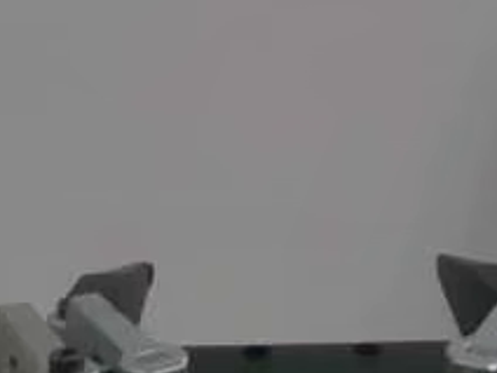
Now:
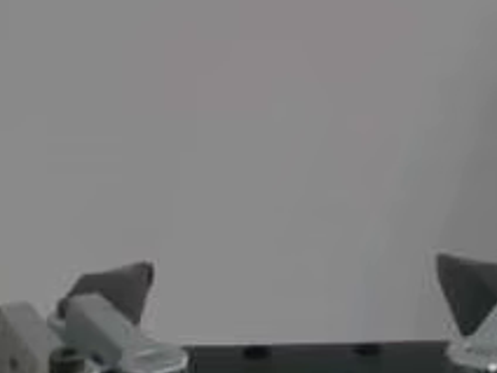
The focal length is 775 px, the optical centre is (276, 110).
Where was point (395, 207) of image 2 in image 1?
[411, 237]
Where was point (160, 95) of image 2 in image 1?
[167, 139]
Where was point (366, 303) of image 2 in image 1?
[389, 337]
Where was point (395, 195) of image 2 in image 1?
[410, 225]
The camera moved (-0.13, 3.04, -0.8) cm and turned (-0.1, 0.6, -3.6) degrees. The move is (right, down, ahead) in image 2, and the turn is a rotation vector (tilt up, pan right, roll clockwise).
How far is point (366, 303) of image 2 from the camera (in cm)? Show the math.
Match in image 1: (389, 337)
Lens distortion: small
With the camera's turn undone = (389, 337) rotated by (0.1, -0.6, 3.6) degrees = (366, 342)
Shift in y = 342 − 303 = 39 px
Pixels from centre = 342 − 110 = 232 px
Depth = (focal length × move down − pixels from centre × move ahead) ÷ shift = (775 × 3.04 − 232 × (-0.8)) ÷ 39 = (2356 − (-185.6)) ÷ 39 = 2541.6 ÷ 39 = 65.2 cm
